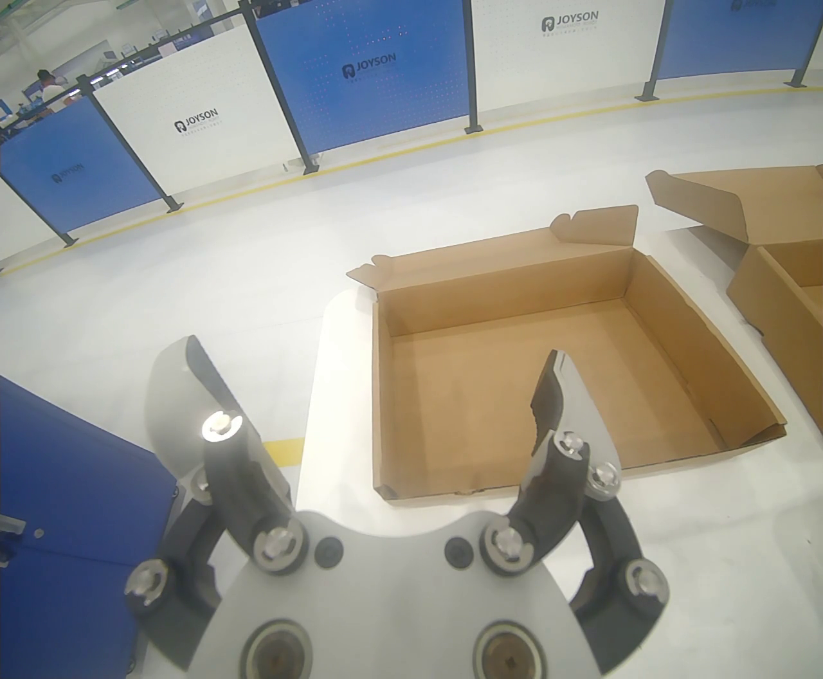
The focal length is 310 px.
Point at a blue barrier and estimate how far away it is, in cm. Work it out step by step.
Pixel: (361, 69)
Edges: (281, 85), (465, 39)
Size in the image = sqrt((465 - 281)^2 + (85 - 39)^2) = 190 px
Physical size: about 144.4 cm
Depth = focal length * physical size / size in the image = 310 * 144.4 / 190 = 235.6 cm
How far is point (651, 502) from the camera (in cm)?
24.7
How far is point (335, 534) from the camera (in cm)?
6.1
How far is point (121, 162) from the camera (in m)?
2.61
